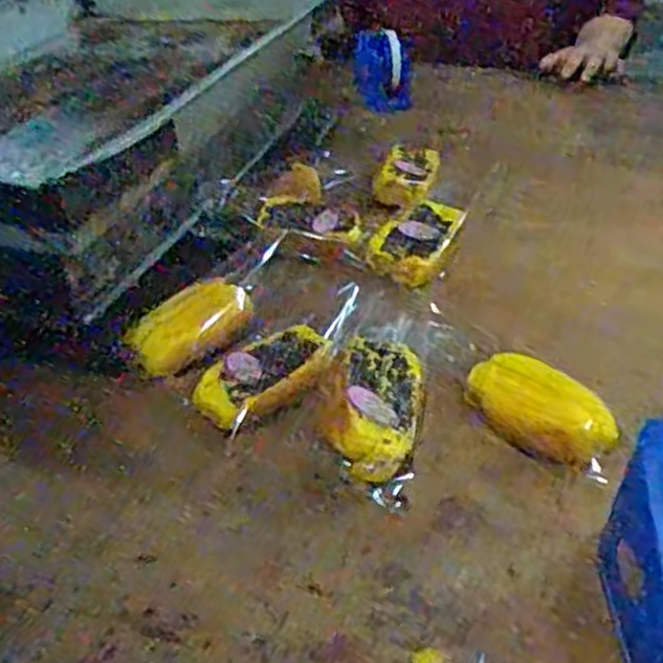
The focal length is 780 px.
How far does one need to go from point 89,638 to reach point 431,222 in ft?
1.720

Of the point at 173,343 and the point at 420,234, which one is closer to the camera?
the point at 173,343

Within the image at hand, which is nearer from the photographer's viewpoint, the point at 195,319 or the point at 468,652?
the point at 468,652

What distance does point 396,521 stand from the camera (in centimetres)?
53.4

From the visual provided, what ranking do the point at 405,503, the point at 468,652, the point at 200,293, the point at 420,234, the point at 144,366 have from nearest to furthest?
the point at 468,652
the point at 405,503
the point at 144,366
the point at 200,293
the point at 420,234

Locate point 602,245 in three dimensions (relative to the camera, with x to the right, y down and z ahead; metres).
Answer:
(0.295, -0.093, 0.855)

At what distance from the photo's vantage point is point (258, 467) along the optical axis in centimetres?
57.6

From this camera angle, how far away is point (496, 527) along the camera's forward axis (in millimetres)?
525

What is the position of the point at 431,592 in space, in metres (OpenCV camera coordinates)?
(0.062, 0.163, 0.484)

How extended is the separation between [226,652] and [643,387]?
1.450ft

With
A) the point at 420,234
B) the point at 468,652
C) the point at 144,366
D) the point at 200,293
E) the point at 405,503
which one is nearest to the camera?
the point at 468,652

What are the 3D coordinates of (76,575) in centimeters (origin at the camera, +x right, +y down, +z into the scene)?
(-16.7, 16.0, 50.6)

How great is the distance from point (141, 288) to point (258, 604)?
0.345m

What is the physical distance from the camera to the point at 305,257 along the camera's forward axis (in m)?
0.829

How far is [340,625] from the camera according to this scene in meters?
0.470

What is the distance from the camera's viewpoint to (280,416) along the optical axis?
600 millimetres

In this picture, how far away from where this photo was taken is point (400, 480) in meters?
0.557

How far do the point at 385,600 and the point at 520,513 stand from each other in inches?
4.56

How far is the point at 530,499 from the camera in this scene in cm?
54.4

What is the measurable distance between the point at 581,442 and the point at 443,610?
0.534ft

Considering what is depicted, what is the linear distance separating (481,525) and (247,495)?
6.48 inches

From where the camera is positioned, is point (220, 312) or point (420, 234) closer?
point (220, 312)

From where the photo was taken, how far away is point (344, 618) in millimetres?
474
